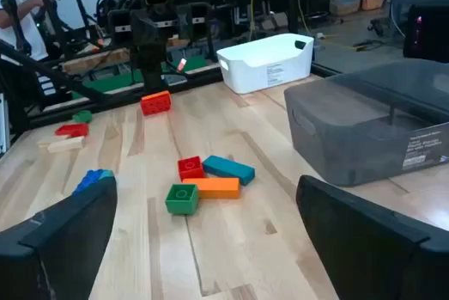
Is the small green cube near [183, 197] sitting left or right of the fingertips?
left
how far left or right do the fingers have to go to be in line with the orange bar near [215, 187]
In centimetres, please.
right by 2.4 centimetres
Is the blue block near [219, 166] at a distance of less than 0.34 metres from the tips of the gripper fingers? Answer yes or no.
yes
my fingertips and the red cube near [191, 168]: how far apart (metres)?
0.267 metres
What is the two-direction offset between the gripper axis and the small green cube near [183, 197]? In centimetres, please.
left by 1.6 centimetres, then down by 11.7 centimetres
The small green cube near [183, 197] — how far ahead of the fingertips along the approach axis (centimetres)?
18.8 centimetres
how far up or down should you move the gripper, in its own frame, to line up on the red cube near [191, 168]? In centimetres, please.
down by 10.6 centimetres
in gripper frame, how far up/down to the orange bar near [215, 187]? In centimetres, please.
down by 11.2 centimetres
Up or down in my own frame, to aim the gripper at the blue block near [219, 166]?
down
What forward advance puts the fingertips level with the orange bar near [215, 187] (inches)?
8.0 inches
